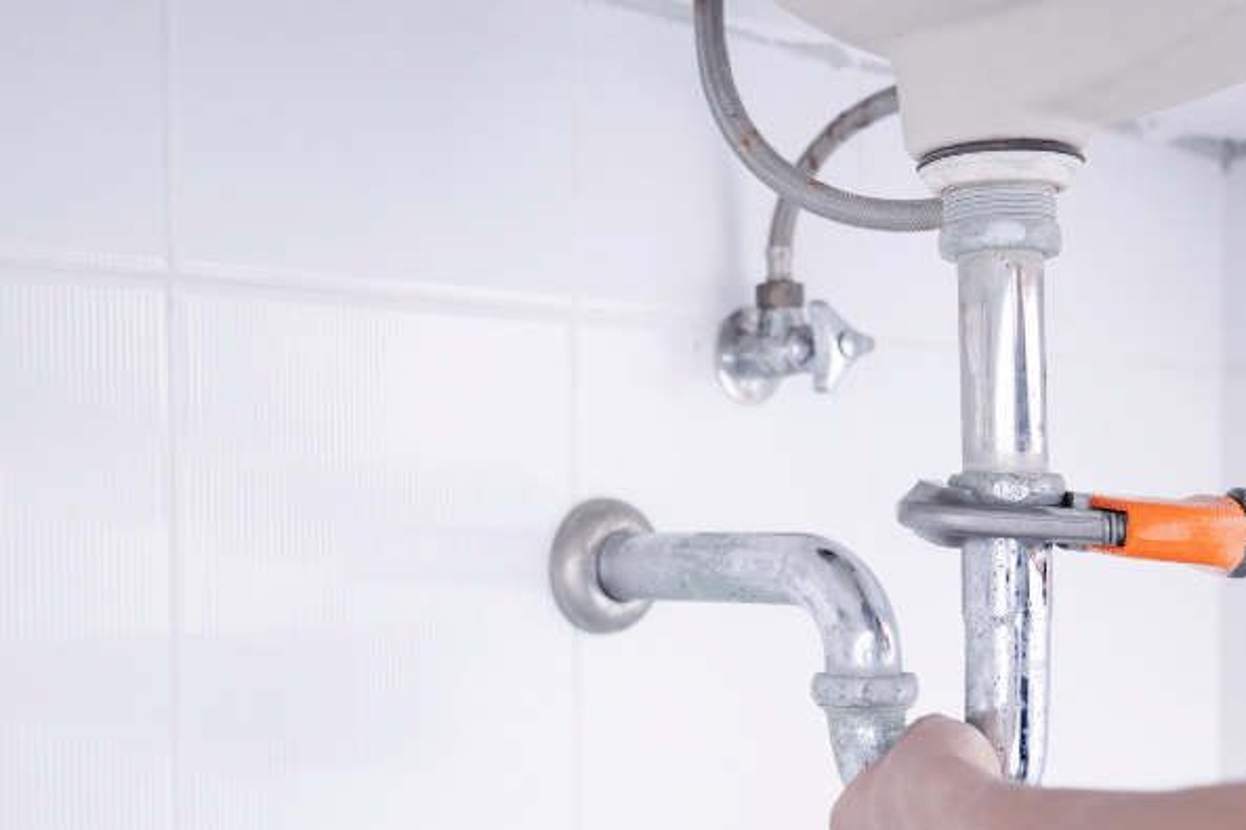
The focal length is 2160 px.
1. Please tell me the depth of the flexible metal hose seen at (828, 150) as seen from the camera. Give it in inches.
37.3 in
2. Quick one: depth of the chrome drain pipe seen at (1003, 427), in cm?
79.6 cm
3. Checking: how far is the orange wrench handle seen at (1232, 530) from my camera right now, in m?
0.790 m
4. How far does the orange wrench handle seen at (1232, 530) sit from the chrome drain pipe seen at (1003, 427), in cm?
9.1 cm
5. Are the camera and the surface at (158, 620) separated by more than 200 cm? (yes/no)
no
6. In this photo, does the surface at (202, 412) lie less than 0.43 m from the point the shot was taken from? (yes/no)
no
